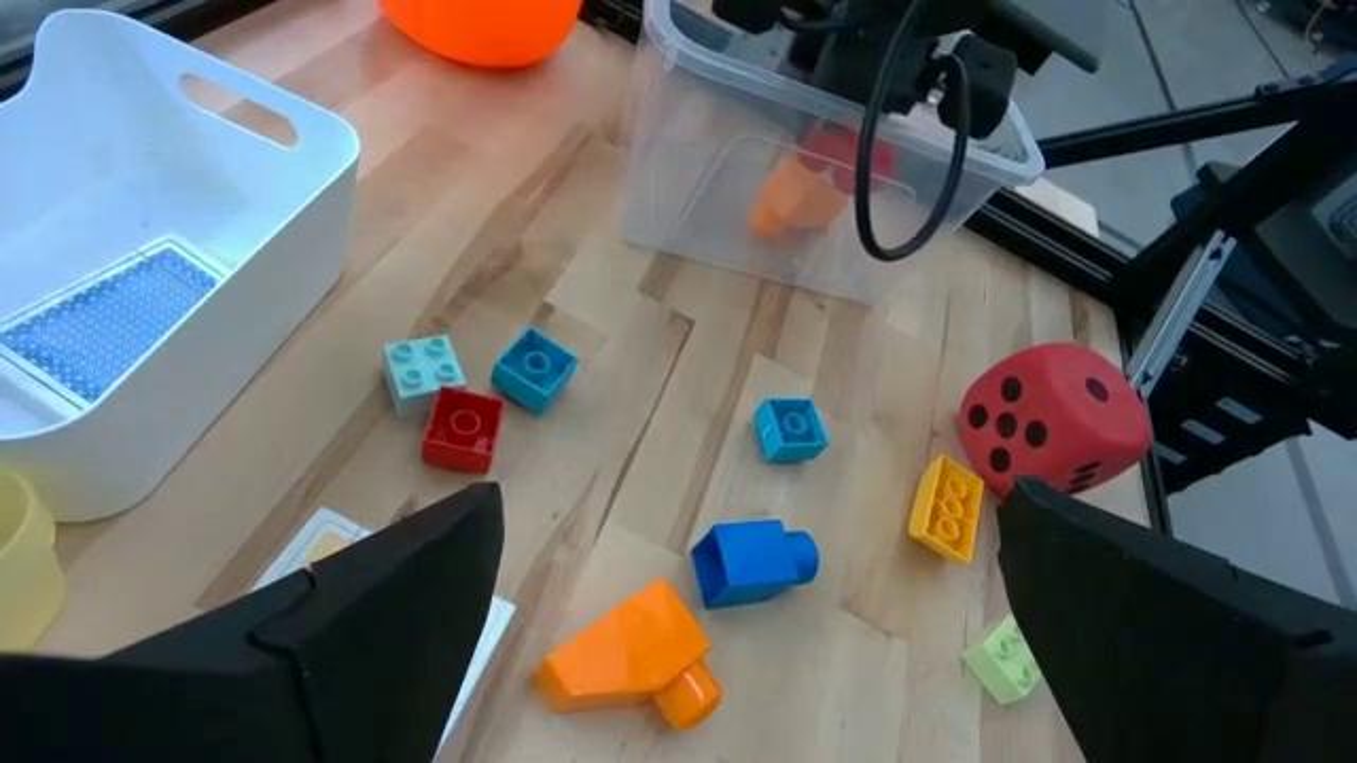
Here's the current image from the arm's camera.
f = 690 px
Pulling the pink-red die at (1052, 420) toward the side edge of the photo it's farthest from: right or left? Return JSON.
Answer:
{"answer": "left"}
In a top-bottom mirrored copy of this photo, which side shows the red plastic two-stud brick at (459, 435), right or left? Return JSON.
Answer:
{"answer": "left"}
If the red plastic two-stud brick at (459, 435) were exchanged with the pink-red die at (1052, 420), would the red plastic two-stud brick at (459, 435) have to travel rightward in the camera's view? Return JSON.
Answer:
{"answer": "yes"}
